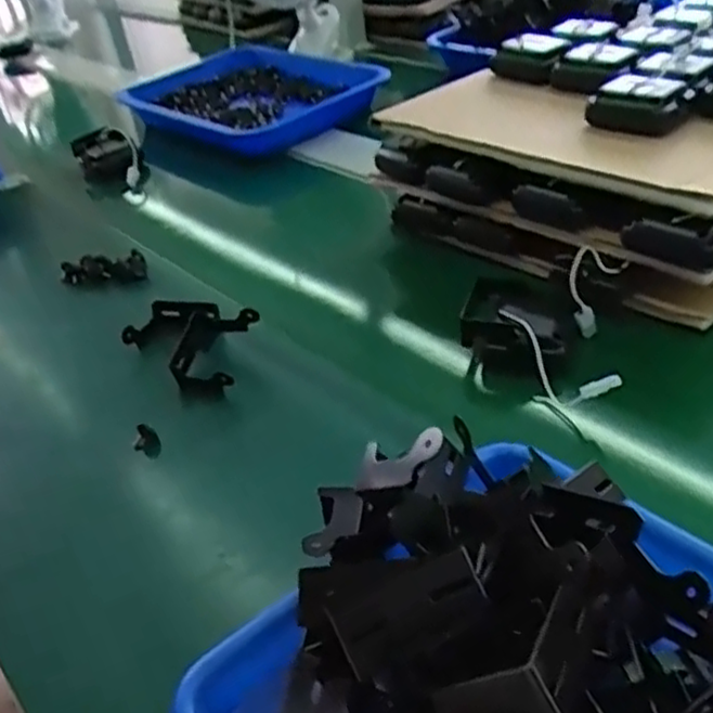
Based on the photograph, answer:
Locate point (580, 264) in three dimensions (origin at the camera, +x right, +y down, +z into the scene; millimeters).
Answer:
(172, -71, 589)

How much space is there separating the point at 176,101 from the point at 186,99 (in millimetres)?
39

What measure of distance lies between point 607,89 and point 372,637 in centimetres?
48.8

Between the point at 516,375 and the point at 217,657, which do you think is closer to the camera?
the point at 217,657

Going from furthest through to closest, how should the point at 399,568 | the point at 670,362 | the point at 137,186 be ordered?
the point at 137,186 > the point at 670,362 > the point at 399,568

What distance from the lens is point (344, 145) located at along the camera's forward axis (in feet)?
3.424

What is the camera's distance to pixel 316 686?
0.343 metres

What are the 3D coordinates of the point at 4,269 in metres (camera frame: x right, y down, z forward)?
(-0.455, -0.113, 0.990)

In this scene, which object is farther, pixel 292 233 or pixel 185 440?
pixel 292 233

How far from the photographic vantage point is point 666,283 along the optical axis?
0.584m

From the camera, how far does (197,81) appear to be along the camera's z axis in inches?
49.28

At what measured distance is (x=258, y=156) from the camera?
1.027 m

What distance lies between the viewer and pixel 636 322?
23.28 inches

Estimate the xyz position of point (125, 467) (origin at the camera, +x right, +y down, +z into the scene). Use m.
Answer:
(-0.172, 0.082, 0.568)

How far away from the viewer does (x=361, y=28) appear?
1343 millimetres

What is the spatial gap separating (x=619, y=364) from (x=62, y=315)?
51.3 cm

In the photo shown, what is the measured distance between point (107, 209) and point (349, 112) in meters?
0.377

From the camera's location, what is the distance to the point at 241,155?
1046 mm

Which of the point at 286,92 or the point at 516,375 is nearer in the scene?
the point at 516,375

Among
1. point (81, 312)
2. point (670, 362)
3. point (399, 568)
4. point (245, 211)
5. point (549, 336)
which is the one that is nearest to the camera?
point (399, 568)

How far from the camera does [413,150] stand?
2.447ft

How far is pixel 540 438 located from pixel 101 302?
43.2 centimetres

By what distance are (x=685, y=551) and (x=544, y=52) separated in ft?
1.815
